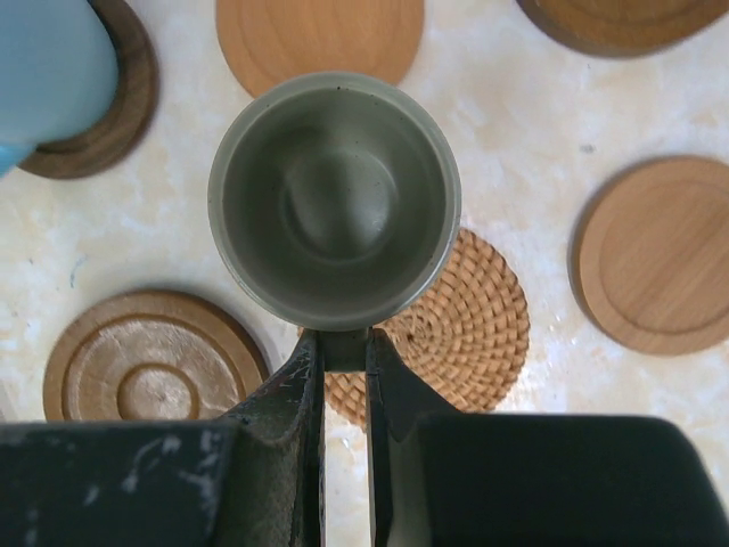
the surface at <349, 63> distance from lens = 19.2 cm.
estimated depth of the surface at <493, 370> = 20.9 cm.
d(the surface at <464, 156>, the surface at <137, 37>) = 15.3 cm.
the surface at <464, 156> camera distance = 20.2 cm.
the surface at <394, 230>/the surface at <654, 351> farther from lens = The surface at <654, 351>.
